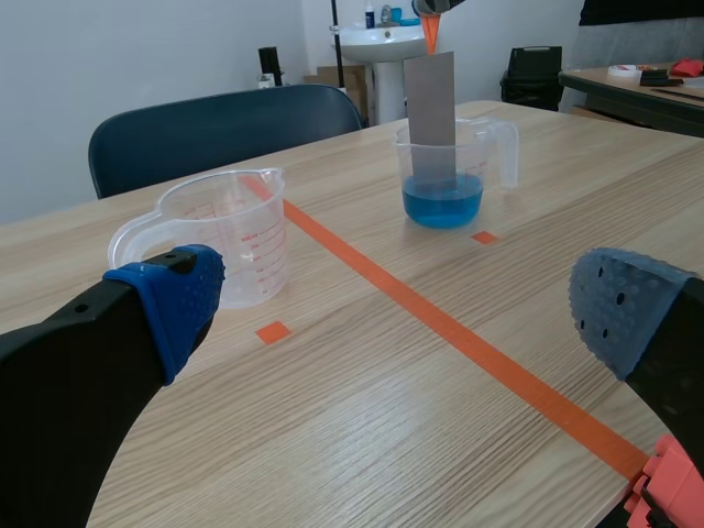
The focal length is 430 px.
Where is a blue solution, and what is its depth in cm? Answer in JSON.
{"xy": [443, 204], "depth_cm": 40.4}
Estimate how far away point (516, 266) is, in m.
0.364
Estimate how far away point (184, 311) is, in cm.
9.5
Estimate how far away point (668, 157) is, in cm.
54.6
